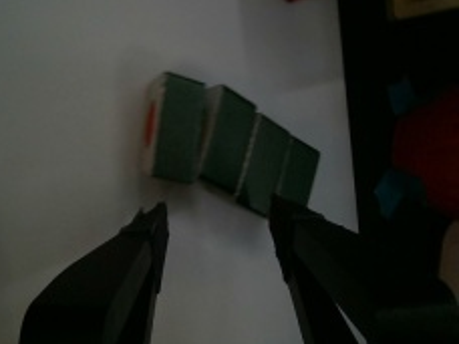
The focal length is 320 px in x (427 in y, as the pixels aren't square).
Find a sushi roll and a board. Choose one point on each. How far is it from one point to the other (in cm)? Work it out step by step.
Sushi roll: at (236, 145), depth ~ 15.8 cm
Board: at (65, 41), depth ~ 15.4 cm
Difference across the image ~ 9.3 cm
Depth difference = 15.8 - 15.4 = 0.4 cm
Straight-line distance = sqrt(difference across the image**2 + depth difference**2) = sqrt(9.3**2 + 0.4**2) = 9.3 cm
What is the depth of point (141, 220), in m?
0.123
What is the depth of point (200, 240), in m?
0.179
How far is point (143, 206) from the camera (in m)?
0.170
